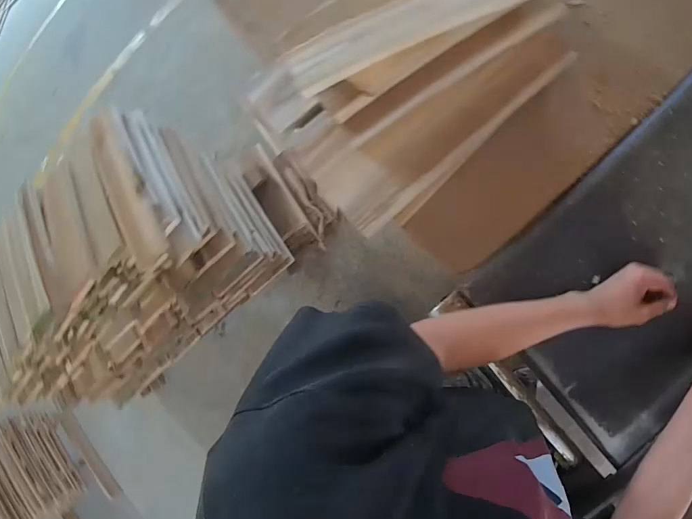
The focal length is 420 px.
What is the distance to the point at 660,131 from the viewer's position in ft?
1.61

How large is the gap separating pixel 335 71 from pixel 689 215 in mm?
572

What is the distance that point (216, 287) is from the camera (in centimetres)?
115.9

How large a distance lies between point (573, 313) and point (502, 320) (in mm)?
104

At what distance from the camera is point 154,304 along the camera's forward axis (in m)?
1.06

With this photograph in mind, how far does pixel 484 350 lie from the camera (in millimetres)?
426

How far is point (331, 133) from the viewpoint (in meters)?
0.59

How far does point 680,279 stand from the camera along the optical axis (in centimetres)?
48.1

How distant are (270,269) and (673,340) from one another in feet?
3.69

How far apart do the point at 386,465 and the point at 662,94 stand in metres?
0.71

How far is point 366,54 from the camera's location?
494 millimetres

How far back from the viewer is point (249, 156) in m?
1.47

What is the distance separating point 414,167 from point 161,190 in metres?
0.57

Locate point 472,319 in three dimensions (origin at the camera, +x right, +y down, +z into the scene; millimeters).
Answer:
(134, 66, 430)

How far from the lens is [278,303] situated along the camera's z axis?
1.52m

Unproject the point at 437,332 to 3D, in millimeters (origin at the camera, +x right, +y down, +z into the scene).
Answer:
(92, 75, 415)

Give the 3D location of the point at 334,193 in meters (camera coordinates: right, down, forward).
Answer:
(-0.017, -0.094, 0.593)

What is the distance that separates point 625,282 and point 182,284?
97.0cm
